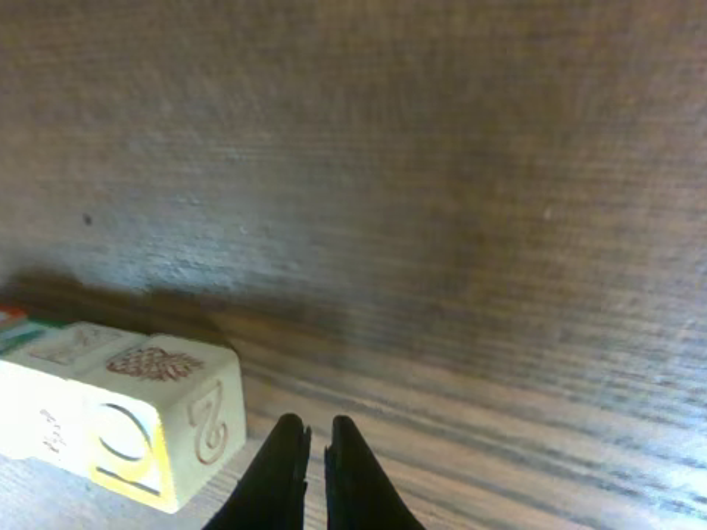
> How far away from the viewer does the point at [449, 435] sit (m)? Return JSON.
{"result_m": 0.110}
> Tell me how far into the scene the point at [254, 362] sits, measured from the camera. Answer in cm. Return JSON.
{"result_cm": 12.7}
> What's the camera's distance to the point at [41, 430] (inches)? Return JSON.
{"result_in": 4.8}
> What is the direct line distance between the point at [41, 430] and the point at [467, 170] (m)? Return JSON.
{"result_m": 0.126}
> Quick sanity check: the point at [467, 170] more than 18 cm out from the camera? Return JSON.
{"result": false}
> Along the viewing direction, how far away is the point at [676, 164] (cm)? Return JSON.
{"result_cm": 8.2}
